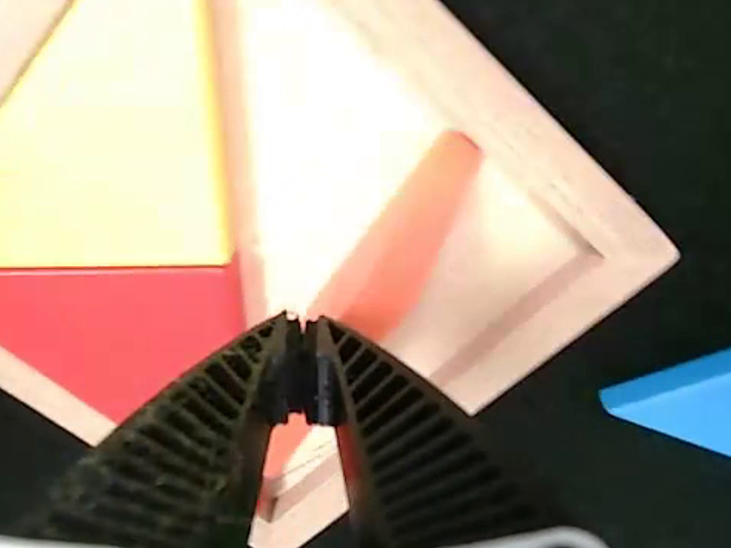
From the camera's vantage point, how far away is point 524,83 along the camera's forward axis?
12.5 cm

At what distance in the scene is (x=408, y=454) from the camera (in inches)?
3.79

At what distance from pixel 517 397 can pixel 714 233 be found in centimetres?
5.4

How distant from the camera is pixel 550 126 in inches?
4.95

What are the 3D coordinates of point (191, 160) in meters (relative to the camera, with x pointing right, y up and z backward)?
(-0.033, 0.021, -0.131)

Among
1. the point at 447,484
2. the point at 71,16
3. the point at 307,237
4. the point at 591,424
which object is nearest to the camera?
the point at 447,484

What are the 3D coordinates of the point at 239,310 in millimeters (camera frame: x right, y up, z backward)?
(-26, -8, -146)

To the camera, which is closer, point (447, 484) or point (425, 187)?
point (447, 484)

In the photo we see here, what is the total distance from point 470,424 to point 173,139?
0.244 feet

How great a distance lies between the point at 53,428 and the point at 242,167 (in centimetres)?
8.2

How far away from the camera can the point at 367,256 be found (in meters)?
0.135

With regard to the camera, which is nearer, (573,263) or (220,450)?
(220,450)

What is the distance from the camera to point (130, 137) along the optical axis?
129 mm

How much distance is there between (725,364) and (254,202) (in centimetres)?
10.2

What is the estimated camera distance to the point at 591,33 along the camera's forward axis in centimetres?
12.0

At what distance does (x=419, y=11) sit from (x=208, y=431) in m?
0.076

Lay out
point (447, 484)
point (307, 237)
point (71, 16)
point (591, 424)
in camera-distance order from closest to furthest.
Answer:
1. point (447, 484)
2. point (71, 16)
3. point (307, 237)
4. point (591, 424)

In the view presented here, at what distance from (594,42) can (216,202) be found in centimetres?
7.5

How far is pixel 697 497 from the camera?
17.1cm

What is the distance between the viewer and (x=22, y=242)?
0.453 ft

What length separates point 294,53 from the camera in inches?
4.80

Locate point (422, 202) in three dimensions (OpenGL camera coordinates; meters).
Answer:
(0.011, 0.013, -0.130)
